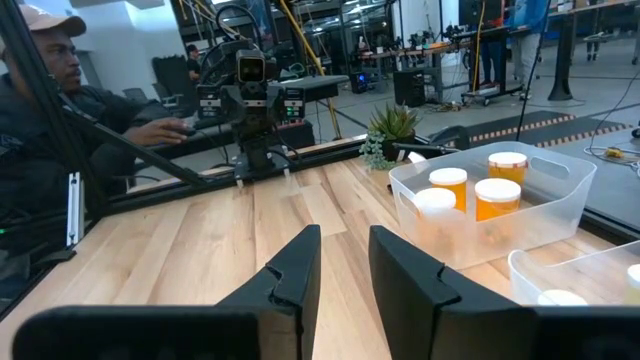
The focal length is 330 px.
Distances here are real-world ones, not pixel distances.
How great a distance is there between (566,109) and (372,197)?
13.210 feet

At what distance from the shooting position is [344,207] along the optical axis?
541mm

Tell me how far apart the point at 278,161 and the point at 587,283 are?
0.597 meters

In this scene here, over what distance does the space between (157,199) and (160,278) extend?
32.0 cm

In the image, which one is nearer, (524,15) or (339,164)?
(339,164)

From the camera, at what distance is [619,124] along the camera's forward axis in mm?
2875

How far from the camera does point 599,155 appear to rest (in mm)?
2401

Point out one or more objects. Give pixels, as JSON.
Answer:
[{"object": "person", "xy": [22, 118]}]

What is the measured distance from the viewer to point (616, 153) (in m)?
2.356

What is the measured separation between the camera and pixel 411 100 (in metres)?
5.010

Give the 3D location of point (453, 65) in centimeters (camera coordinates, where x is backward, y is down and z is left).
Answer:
(-475.6, -173.3, -198.4)

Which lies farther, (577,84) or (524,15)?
(577,84)

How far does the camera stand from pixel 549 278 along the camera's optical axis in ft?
0.825

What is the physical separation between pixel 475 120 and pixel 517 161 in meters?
3.775

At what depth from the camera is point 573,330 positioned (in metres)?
0.035

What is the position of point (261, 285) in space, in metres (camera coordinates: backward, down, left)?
(-0.065, 0.021, 0.012)

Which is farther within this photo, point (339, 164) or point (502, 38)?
point (502, 38)

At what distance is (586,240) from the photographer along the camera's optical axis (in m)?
0.357
